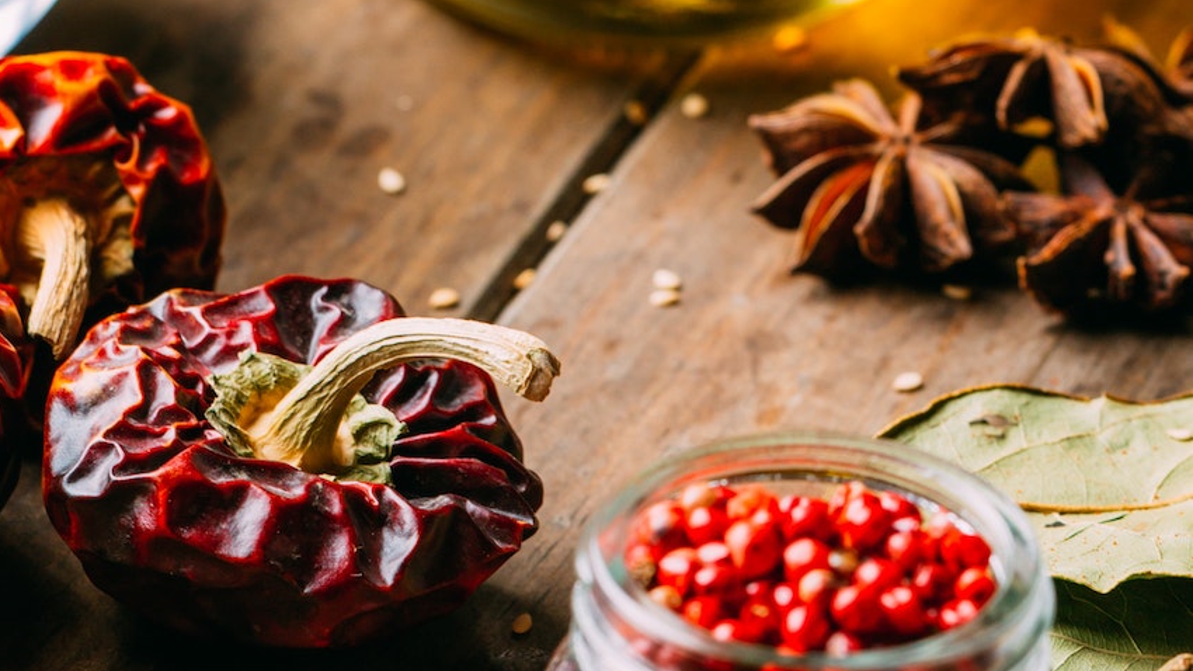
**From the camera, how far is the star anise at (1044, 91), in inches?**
Approximately 23.1 inches.

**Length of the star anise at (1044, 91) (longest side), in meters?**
Approximately 0.034 meters.

